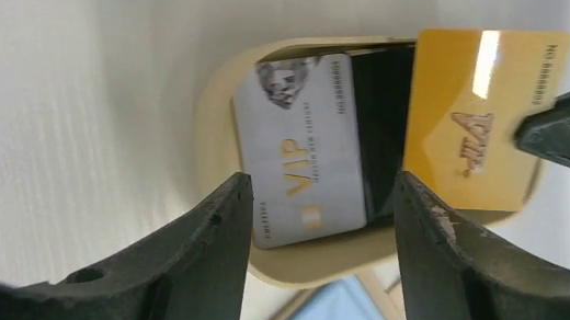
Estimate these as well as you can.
the gold-yellow plastic credit card at <487, 70> left/right from fingers - 6.1 cm right
distance from fingertips to the white-grey card printed VIP at <293, 98> - 7.3 cm
the gold-yellow plastic credit card at <487, 70> depth along approach from the jaw tips - 4.6 cm
